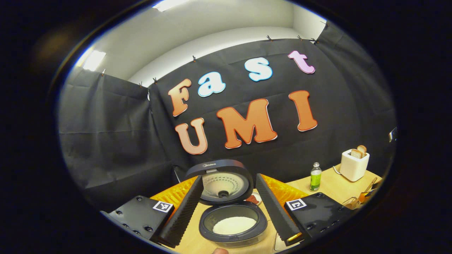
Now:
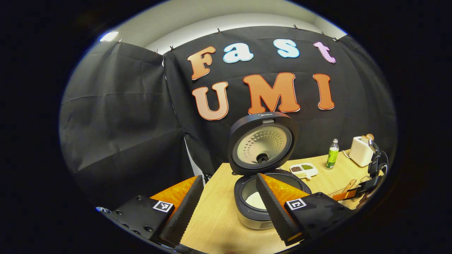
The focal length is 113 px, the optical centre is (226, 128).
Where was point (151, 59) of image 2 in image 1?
[136, 94]
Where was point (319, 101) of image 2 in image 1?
[299, 122]
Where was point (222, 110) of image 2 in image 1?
[202, 145]
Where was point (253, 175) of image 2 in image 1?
[221, 208]
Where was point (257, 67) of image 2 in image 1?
[230, 98]
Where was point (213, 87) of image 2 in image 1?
[191, 124]
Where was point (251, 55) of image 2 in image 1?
[223, 85]
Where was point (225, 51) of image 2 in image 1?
[199, 83]
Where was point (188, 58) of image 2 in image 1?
[169, 93]
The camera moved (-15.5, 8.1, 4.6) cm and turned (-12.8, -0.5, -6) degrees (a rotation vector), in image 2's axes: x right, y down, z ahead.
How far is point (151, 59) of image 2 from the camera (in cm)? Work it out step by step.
Match in image 1: (136, 94)
Lens distortion: too large to triangulate
Estimated depth ≈ 70.7 cm
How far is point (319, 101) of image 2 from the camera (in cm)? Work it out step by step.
Match in image 1: (299, 122)
Lens distortion: too large to triangulate
Estimated depth ≈ 54.9 cm
